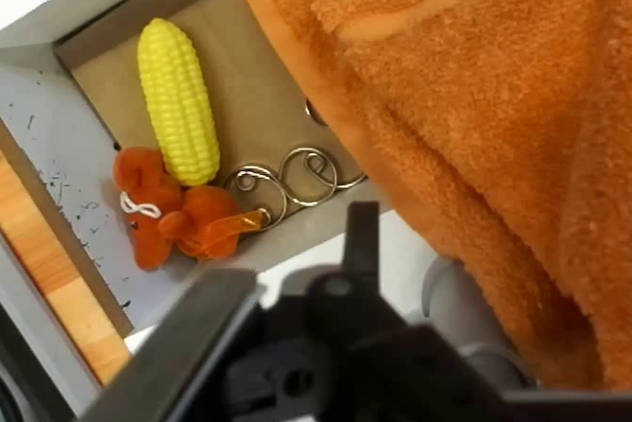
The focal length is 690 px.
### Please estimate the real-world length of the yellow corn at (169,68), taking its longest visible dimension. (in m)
About 0.093 meters.

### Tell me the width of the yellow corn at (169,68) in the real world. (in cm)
About 3.3 centimeters across.

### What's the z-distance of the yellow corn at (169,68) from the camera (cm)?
Depth: 37.8 centimeters.

